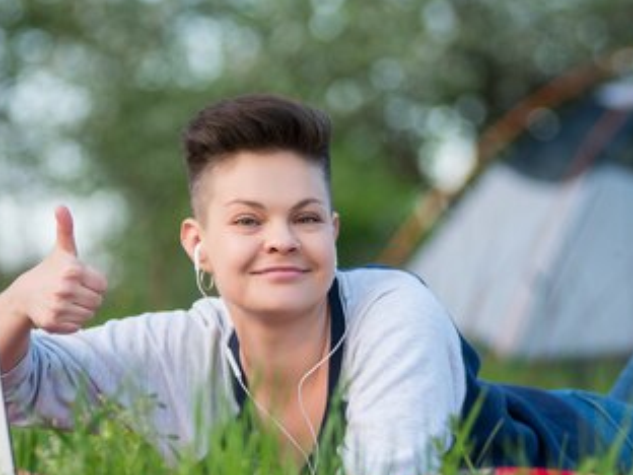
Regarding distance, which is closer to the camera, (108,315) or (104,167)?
(108,315)

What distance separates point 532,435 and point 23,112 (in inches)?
614

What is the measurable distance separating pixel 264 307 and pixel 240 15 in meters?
16.0

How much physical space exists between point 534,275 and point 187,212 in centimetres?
727

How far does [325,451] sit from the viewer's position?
88.3 inches

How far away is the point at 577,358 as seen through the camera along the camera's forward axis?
25.1 ft

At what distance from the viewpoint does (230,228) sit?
8.54ft

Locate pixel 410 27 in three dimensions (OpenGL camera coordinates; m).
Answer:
(1.15, 2.56, -17.80)

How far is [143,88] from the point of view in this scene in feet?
59.4

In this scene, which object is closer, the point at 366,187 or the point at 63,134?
the point at 366,187

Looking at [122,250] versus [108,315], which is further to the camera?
[122,250]

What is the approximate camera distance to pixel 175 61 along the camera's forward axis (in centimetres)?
1830

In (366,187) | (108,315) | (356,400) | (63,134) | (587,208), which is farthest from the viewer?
(63,134)

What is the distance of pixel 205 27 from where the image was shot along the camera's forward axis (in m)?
18.5

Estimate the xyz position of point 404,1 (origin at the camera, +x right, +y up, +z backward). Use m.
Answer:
(1.09, 2.92, -18.01)

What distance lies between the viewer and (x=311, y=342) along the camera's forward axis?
8.84ft

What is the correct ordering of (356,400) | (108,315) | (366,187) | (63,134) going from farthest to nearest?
(63,134), (366,187), (108,315), (356,400)

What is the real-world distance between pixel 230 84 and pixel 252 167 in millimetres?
15028

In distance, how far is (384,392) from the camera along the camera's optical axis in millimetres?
2438

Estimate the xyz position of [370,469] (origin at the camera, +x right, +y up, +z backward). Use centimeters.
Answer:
(8, -37, -227)

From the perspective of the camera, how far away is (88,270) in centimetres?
252

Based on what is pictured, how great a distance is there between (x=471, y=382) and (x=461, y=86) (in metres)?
16.2

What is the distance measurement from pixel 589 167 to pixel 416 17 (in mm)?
9912
